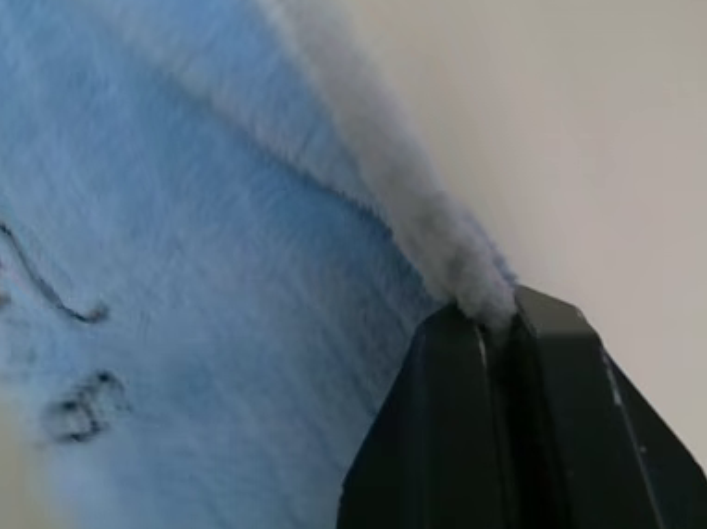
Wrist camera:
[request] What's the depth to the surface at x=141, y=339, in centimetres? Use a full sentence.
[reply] The estimated depth of the surface at x=141, y=339 from the camera is 10.4 centimetres.
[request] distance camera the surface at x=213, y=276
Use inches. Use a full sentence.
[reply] The surface at x=213, y=276 is at a depth of 4.0 inches.
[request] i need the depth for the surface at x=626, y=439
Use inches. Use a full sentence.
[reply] The estimated depth of the surface at x=626, y=439 from the camera is 2.5 inches.
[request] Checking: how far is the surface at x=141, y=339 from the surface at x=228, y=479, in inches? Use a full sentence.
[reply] A string stretched from the surface at x=141, y=339 to the surface at x=228, y=479 would measure 0.9 inches.
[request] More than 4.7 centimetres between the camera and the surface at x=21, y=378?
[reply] Yes
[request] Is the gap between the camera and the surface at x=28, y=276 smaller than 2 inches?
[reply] No
